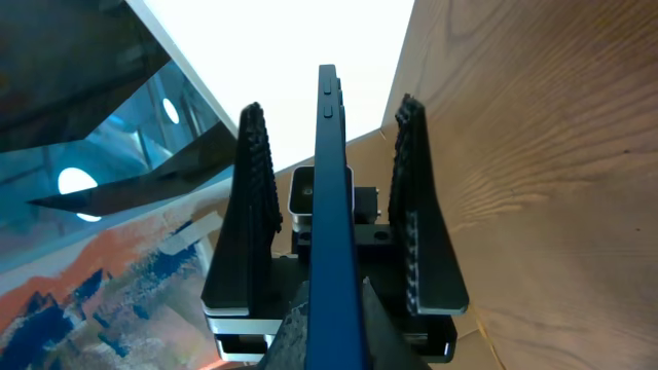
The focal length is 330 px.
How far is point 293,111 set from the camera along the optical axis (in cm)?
68.3

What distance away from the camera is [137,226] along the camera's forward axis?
917mm

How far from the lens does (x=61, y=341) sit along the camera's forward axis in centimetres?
82.6

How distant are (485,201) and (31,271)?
1125 mm

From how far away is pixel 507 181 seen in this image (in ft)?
1.586

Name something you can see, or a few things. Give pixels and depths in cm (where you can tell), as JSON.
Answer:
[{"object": "white backdrop", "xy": [297, 52], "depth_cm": 52.0}, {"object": "phone", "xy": [331, 206]}]

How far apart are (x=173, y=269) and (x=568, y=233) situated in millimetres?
860

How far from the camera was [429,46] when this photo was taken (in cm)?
53.0

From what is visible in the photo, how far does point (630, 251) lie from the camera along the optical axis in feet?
1.085

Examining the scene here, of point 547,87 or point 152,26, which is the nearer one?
point 547,87

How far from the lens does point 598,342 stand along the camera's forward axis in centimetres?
43.6

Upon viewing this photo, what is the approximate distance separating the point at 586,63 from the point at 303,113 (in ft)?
1.649

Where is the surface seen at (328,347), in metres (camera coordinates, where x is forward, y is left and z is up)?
(0.063, 0.000, -0.031)

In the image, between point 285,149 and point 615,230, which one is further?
point 285,149

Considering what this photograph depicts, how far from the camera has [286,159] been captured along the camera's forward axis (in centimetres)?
91.4

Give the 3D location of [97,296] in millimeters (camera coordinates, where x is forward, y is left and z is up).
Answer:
(862, 597, -295)

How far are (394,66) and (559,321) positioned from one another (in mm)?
526

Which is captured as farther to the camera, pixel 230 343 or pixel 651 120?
pixel 651 120
